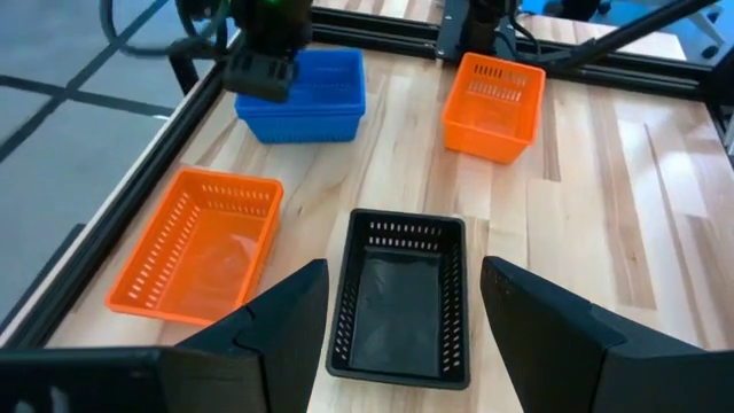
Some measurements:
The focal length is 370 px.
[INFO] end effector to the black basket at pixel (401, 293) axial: 0.23m
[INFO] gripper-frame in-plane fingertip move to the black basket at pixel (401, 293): right by 0.02m, then down by 0.15m
